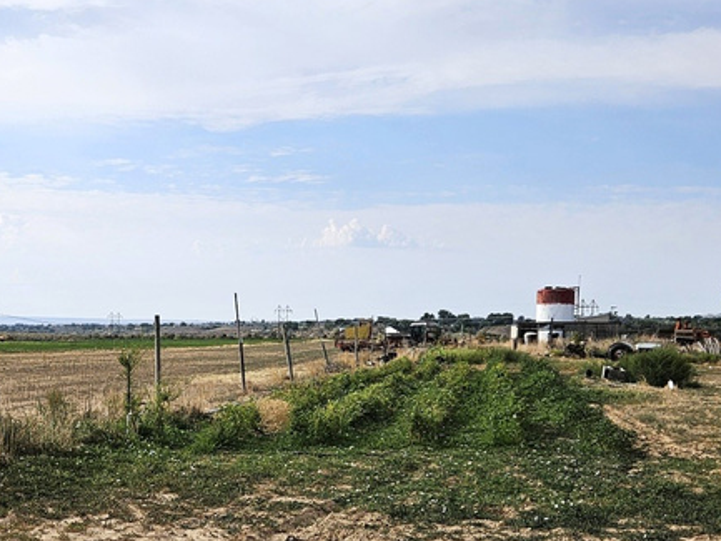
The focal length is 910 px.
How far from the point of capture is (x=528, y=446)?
52.1ft

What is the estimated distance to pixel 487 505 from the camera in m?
10.8

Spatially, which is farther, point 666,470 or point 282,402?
point 282,402

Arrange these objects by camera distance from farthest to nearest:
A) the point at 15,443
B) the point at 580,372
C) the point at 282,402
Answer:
the point at 580,372
the point at 282,402
the point at 15,443

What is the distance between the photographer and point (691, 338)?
195 ft

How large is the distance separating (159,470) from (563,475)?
18.2 ft

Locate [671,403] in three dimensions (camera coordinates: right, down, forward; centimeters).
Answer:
(765, 349, 2442)

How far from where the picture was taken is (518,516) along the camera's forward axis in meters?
10.2

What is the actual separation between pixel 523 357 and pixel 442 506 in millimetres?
32769

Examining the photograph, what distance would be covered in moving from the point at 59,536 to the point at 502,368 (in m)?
24.0

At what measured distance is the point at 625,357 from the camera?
40097 mm

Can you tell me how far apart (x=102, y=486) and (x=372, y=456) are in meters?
4.77

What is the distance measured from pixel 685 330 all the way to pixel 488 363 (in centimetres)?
3078

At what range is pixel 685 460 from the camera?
14538 millimetres

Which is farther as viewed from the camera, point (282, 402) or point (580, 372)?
point (580, 372)

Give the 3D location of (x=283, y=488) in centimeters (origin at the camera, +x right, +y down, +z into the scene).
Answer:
(-98, 283, 1157)

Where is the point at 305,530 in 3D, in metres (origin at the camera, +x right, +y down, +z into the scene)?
(-0.57, 2.74, 9.40)

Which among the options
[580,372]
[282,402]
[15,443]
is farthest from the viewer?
[580,372]

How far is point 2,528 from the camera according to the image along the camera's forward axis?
8.62 m

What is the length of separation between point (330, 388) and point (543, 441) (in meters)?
10.2

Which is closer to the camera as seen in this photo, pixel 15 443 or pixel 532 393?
pixel 15 443

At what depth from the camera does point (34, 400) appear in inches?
985

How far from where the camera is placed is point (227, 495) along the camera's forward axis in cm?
1102
